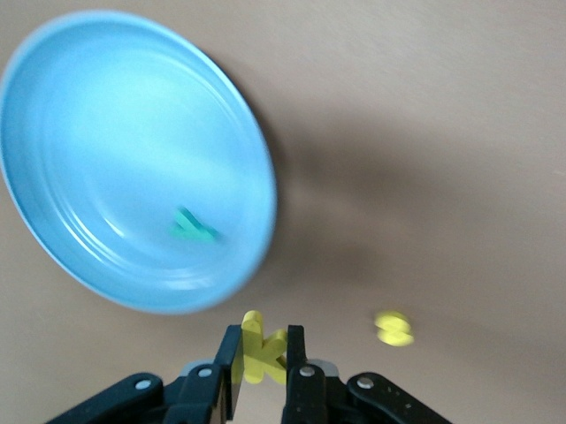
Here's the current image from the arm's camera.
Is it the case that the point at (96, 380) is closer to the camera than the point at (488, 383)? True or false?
false
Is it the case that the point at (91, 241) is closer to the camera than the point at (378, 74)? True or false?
false
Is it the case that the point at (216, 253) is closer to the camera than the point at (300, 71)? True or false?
false
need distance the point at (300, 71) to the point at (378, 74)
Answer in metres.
0.046
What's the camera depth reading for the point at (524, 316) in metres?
0.231
